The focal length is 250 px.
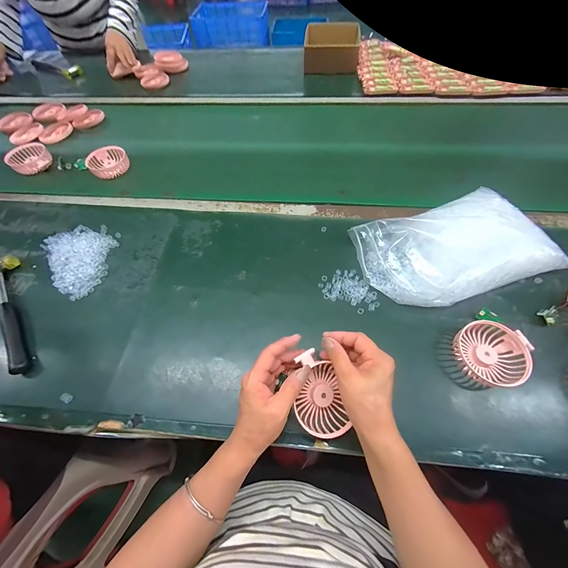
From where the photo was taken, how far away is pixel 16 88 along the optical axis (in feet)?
3.299

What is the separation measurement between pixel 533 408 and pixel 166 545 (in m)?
0.479

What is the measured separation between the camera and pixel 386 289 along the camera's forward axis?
1.392ft

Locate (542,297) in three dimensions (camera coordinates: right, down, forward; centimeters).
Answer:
(42.6, 2.2, 42.0)

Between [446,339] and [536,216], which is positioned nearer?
[446,339]

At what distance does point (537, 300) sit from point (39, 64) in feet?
5.919

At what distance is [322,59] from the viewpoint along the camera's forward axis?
0.830 meters

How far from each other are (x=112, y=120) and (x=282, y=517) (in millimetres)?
1058

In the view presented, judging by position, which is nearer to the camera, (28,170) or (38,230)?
(38,230)

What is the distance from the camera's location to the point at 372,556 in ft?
0.920

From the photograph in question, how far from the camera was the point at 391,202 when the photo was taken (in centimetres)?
54.8

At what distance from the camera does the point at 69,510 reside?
1.956 ft

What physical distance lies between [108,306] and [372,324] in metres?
0.444

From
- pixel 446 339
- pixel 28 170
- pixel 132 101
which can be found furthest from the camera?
pixel 132 101

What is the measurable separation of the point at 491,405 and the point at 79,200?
2.814 ft

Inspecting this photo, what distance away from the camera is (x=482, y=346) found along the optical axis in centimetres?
37.1

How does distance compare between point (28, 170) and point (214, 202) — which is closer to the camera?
point (214, 202)

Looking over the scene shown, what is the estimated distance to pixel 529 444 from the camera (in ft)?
1.078

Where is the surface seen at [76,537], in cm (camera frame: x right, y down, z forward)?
(-70.7, 86.3, 86.7)

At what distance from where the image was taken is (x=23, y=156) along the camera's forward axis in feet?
2.178

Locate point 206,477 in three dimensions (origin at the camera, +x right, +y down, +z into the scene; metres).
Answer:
(-0.086, 0.215, 0.282)

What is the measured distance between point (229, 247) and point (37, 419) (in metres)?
0.375

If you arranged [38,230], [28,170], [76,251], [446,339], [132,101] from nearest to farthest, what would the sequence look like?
1. [446,339]
2. [76,251]
3. [38,230]
4. [28,170]
5. [132,101]
